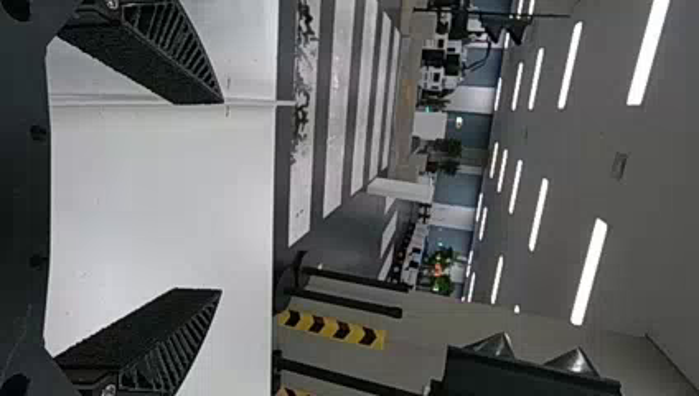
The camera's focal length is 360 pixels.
Find the depth of the surface at <663, 35>.
Answer:
3.06 m.
Estimate the distance between the camera and the surface at <566, 137>.
Answer:
5.22 m.
The surface at <595, 108> is how far from the surface at <614, 53>?
Answer:
0.62 m.
please estimate depth for the surface at <351, 213>
Answer:
4.40 m.
